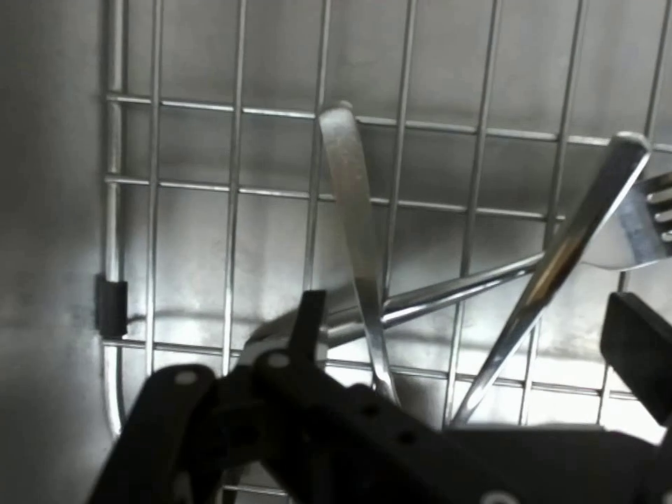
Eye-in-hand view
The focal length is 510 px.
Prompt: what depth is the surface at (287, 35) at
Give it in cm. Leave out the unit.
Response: 18.5

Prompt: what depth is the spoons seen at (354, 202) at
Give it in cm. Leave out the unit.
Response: 17.4

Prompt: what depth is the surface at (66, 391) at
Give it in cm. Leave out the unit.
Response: 18.8

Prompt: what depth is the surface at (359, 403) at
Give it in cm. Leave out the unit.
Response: 9.3

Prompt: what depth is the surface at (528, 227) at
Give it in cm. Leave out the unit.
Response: 18.6

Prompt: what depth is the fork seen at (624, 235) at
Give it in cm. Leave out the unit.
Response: 17.0

